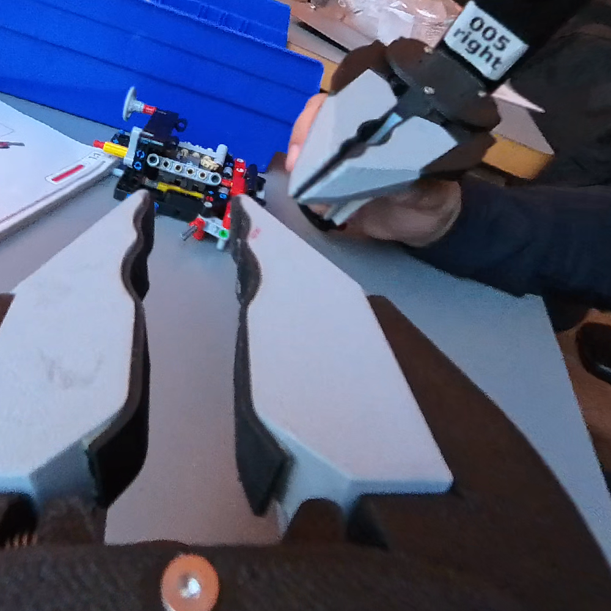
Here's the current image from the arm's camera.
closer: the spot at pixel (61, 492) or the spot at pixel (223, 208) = The spot at pixel (61, 492).
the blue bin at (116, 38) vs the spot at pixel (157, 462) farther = The blue bin at (116, 38).
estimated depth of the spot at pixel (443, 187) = 313 millimeters.
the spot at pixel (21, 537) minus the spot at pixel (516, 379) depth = -283 millimeters.
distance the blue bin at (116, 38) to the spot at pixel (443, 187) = 241 millimeters.
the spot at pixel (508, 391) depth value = 329 millimeters.
